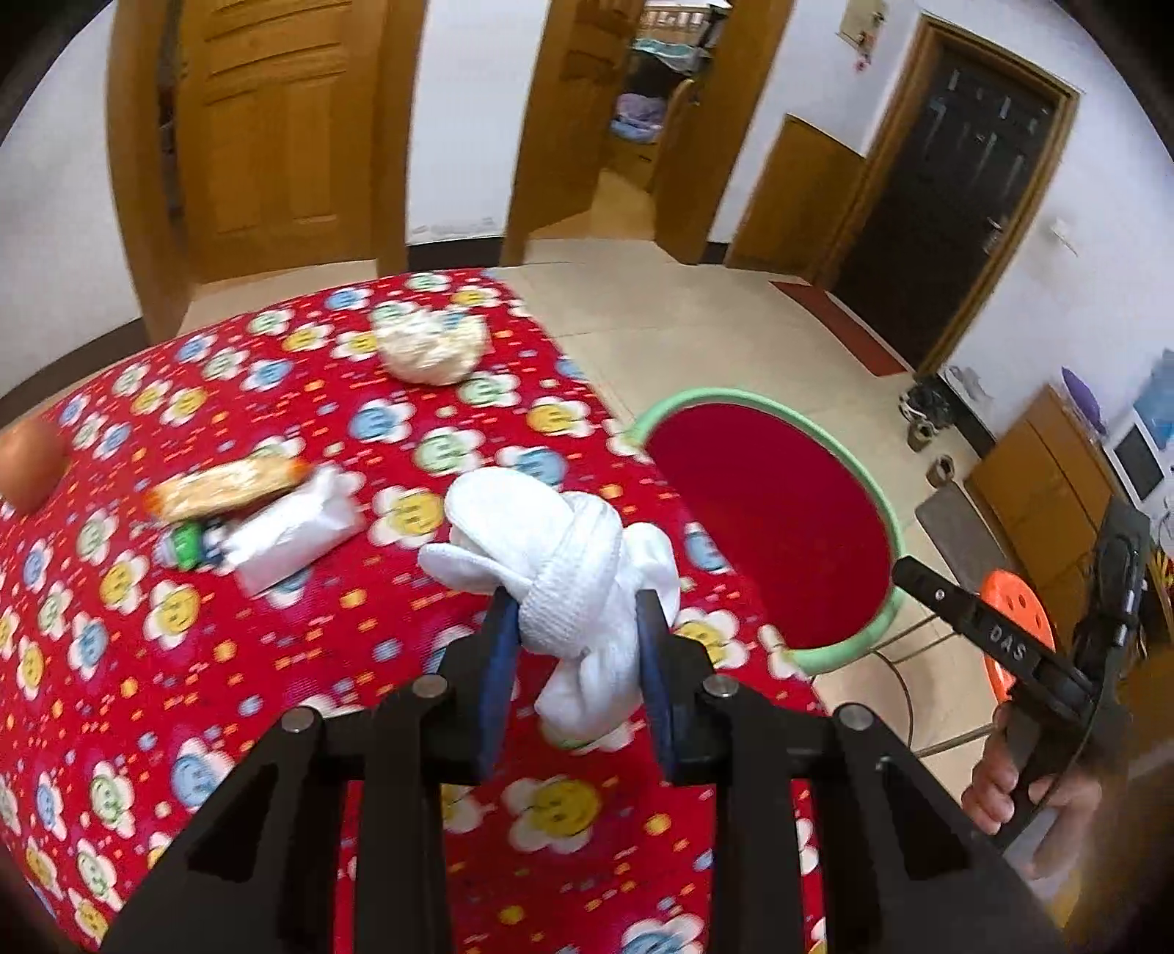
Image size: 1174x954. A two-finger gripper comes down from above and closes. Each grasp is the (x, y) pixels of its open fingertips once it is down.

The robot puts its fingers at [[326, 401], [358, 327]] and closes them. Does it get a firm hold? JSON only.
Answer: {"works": false, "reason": "misses"}

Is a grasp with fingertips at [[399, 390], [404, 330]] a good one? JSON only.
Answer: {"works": true}

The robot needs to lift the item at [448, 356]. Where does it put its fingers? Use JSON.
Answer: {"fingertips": [[364, 366], [497, 352]]}

